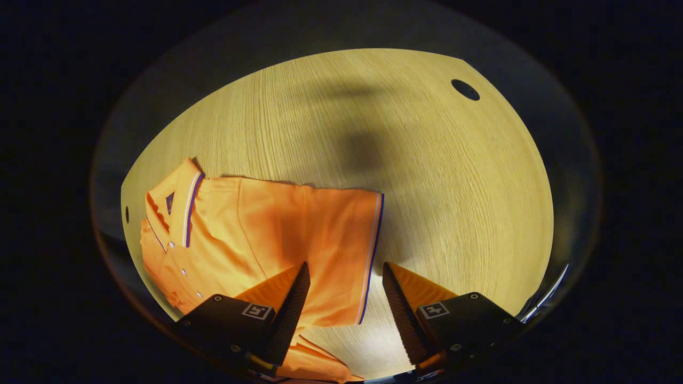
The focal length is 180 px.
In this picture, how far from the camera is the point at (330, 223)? ~5.8 inches
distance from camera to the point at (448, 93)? ~6.3 inches
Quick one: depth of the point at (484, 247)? ~5.5 inches
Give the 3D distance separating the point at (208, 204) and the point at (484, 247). ~12.6 inches
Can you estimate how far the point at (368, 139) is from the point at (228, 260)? ~8.0 inches
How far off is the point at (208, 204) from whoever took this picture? ~5.8 inches
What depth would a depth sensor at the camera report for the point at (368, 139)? ~6.1 inches
